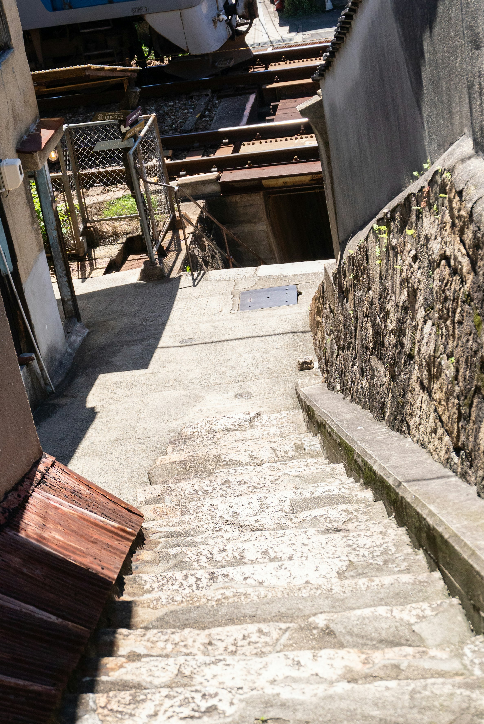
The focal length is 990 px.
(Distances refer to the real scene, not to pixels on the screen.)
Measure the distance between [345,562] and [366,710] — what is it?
125 cm

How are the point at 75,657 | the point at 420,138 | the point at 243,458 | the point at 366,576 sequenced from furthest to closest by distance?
the point at 243,458 > the point at 420,138 > the point at 366,576 > the point at 75,657

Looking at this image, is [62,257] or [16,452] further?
[62,257]

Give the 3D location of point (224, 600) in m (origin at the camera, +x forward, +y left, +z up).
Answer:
(3.72, 0.07, -0.89)

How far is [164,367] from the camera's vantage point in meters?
10.7

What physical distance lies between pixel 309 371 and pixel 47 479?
223 inches

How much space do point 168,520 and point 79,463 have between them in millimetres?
3705

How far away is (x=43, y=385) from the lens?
407 inches

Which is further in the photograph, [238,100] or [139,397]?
[238,100]

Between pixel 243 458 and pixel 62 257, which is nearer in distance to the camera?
pixel 243 458

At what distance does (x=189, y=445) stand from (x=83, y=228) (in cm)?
747

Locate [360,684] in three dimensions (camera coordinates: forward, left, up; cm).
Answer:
(285, -33, -91)

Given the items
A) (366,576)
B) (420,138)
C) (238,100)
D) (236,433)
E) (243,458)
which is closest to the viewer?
(366,576)

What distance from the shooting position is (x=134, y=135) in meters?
12.8

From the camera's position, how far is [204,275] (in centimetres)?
1326

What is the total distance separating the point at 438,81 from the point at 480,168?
0.88 meters

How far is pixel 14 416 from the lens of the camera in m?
4.43

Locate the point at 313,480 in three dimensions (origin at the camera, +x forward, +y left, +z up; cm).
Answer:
(568, -41, -67)

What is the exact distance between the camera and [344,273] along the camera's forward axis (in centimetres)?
745

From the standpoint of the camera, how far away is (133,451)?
8.84 metres

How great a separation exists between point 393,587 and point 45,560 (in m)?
1.29

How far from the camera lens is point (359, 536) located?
13.7 ft

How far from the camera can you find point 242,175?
15199 millimetres
